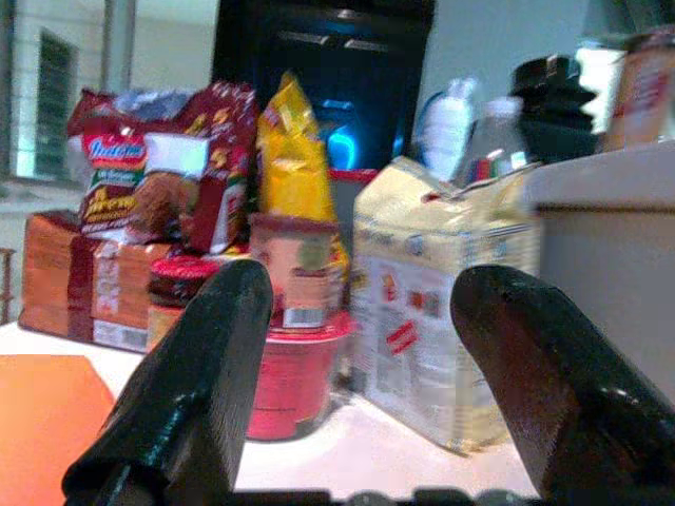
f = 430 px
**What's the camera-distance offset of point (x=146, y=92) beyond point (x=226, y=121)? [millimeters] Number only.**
73

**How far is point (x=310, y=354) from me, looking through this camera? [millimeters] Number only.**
294

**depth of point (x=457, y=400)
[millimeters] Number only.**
308

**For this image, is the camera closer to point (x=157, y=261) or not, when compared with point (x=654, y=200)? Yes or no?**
no

